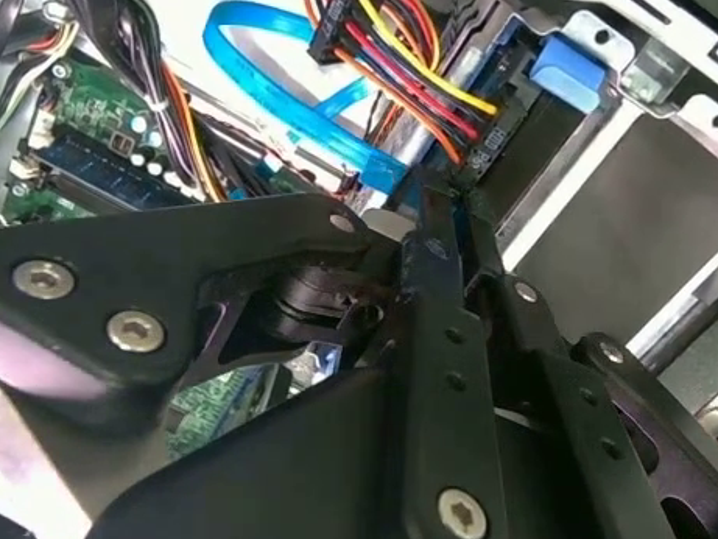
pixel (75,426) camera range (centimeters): 6.9
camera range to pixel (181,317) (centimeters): 7.6
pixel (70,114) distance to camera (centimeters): 31.2
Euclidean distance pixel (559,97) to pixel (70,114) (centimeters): 25.7
